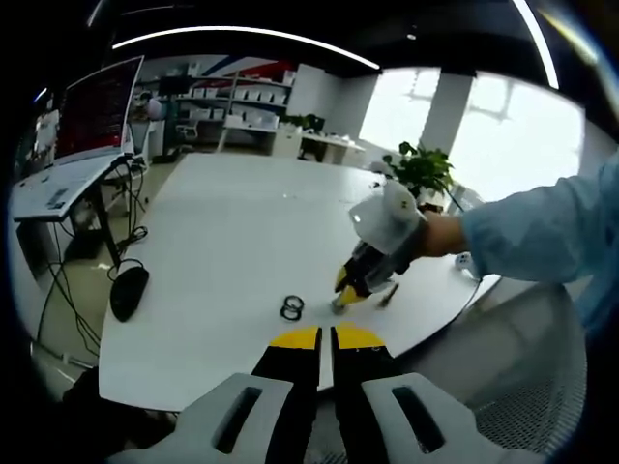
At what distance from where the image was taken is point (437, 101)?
7.734ft

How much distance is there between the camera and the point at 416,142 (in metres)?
3.031

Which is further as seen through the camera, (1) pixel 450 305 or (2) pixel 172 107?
(2) pixel 172 107

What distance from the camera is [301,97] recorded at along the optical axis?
15.694 ft

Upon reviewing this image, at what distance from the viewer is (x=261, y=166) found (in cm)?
96.5

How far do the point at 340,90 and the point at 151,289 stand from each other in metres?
6.634

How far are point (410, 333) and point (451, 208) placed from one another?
1158 mm

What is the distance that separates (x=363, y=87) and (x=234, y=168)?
16.661ft

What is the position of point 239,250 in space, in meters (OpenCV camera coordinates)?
(-0.179, 0.032, 0.417)

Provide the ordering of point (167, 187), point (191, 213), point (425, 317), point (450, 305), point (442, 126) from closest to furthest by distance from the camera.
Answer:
point (425, 317), point (450, 305), point (191, 213), point (167, 187), point (442, 126)

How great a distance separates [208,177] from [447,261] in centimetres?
95.4

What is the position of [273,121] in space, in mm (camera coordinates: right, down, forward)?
(-834, -1950, 3034)

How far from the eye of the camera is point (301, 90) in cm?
466.9

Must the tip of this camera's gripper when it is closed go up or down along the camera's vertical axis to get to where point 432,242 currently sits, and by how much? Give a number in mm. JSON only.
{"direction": "up", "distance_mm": 43}

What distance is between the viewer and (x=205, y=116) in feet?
12.809

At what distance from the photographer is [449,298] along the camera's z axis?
451 mm

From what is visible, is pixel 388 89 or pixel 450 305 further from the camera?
pixel 388 89

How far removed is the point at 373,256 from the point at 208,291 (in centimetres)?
28.4

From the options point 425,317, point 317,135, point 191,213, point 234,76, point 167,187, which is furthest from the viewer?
point 234,76

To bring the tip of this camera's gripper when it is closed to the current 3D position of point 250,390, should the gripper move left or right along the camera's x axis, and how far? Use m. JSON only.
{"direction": "left", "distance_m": 0.022}

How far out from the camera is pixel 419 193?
1058 millimetres

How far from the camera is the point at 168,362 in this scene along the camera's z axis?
0.181 m

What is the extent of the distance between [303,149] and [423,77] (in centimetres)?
295.2

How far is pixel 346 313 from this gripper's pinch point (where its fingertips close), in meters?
0.248

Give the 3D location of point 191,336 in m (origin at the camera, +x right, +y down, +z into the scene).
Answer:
(-0.191, 0.148, 0.230)

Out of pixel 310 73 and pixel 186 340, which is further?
pixel 310 73

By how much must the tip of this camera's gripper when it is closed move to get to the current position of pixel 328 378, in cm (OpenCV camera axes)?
(1.1, 15.1, 11.5)
